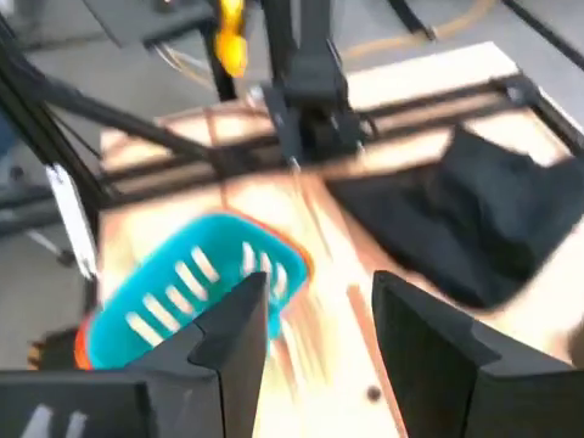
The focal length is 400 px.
Need depth of the spot at <554, 85> from the camera.
About 205.7 cm.
Estimate depth: the spot at <114, 365>.
About 40.0 cm.
Tell me if the spot at <516, 347> is farther away than the spot at <342, 327>. Write 1 for yes and 0 for no.
0
What's the camera depth reading for the spot at <458, 269>?
About 48.1 cm.
what is distance of the spot at <270, 264> to the camera
About 47.8 cm.
